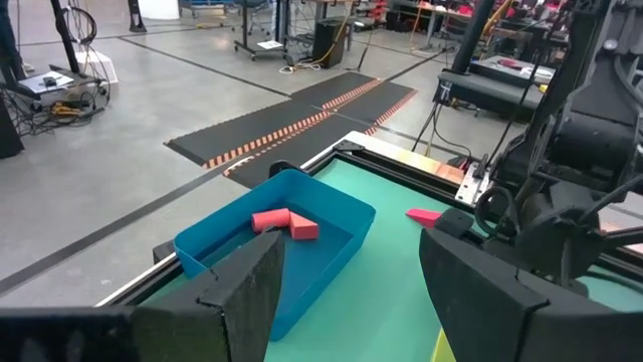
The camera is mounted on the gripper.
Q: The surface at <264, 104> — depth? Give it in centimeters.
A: 306.5 centimeters
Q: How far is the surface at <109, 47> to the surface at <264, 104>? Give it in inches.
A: 92.5 inches
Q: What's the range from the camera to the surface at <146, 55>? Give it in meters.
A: 3.800 meters
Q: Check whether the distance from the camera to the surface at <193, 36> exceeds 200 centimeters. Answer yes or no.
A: yes
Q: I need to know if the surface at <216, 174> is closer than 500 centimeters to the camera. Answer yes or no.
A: yes
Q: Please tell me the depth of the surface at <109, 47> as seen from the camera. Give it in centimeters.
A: 386.6 centimeters
